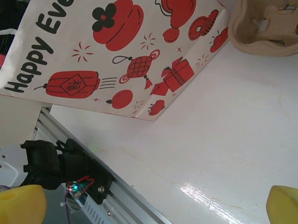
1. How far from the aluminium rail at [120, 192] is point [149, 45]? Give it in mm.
~300 mm
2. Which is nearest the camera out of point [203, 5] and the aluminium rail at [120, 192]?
Point [203, 5] is the nearer one.
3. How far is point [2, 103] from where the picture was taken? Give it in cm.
Looks like 65.4 cm.
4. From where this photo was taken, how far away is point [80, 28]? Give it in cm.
Maybe 21.8 cm.
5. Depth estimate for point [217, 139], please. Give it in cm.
Approximately 33.4 cm.
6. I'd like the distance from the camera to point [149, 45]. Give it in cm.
It's 27.8 cm away.
